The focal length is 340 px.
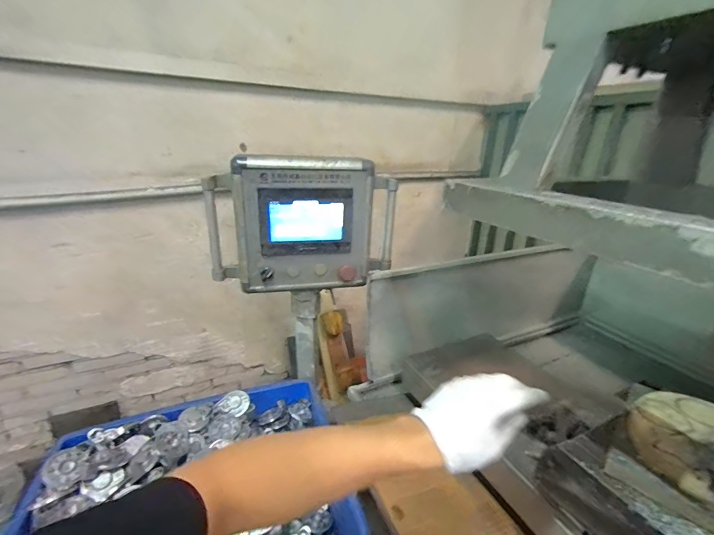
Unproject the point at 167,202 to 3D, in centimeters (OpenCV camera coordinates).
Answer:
(-69.6, -23.7, 124.5)

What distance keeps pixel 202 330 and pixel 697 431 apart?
1.535 metres

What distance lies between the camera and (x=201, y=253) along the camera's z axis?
4.440 ft

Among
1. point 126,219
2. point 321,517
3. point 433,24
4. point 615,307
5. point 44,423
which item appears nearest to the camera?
point 321,517

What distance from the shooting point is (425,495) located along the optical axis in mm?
538

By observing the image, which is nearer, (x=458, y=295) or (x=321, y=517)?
(x=321, y=517)

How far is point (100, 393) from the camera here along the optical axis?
140.7 centimetres

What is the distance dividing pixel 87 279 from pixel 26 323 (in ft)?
0.822

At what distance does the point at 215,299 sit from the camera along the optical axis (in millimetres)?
1466

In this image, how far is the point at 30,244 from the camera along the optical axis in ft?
3.522

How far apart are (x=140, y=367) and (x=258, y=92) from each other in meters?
1.225

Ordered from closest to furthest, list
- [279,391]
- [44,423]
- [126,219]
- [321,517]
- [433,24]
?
[321,517], [279,391], [126,219], [44,423], [433,24]

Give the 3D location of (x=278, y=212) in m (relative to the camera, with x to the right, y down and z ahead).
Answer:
(-0.162, -0.113, 0.700)

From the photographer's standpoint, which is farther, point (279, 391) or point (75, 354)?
point (75, 354)

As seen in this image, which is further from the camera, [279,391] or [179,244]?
[179,244]

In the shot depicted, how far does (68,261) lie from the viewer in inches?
45.12

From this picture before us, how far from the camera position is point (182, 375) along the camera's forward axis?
5.050ft

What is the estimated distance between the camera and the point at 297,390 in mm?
835

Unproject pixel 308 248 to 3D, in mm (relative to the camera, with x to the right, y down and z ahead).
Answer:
(-107, -42, 744)

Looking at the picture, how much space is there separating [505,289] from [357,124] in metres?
0.982

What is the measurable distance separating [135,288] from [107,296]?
9.3cm

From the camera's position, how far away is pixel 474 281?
870mm

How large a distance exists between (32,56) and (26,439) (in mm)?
1388
